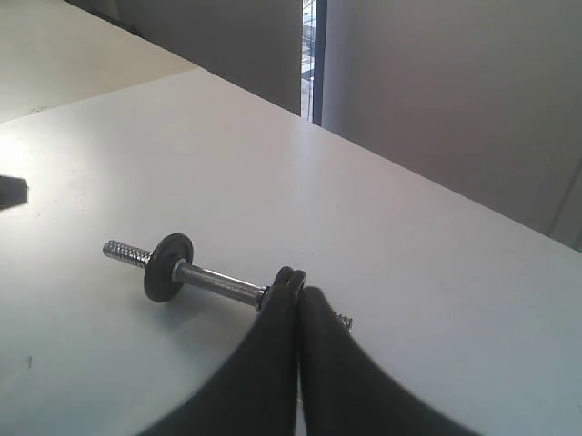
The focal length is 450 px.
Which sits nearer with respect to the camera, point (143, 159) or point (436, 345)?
point (436, 345)

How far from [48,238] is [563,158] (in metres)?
1.183

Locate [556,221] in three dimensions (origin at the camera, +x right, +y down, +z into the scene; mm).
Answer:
(737, 64, 1254)

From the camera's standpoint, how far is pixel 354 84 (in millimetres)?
1588

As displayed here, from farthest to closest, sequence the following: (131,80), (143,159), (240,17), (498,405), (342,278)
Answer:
1. (240,17)
2. (131,80)
3. (143,159)
4. (342,278)
5. (498,405)

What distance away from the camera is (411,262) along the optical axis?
0.651 m

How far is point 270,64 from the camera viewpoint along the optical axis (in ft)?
6.033

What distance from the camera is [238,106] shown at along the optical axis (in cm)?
104.6

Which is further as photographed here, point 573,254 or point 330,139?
point 330,139

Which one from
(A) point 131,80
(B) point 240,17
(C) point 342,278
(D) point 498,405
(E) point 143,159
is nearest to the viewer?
(D) point 498,405

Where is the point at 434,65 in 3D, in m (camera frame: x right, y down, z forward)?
(0.424, -0.390, 1.326)

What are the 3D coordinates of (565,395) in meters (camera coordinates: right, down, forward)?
(0.301, 0.216, 0.493)

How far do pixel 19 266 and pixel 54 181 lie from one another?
0.210 m

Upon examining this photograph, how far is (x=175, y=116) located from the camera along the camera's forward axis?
1.001 meters

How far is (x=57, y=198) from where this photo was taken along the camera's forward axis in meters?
0.764

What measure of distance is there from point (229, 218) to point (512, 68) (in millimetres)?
880

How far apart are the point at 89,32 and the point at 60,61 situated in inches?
9.99

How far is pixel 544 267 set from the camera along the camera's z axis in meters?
0.647

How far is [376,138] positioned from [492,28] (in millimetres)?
543

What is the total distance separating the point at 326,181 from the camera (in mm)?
812

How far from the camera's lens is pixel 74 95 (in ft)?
3.533

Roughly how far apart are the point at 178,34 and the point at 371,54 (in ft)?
3.992
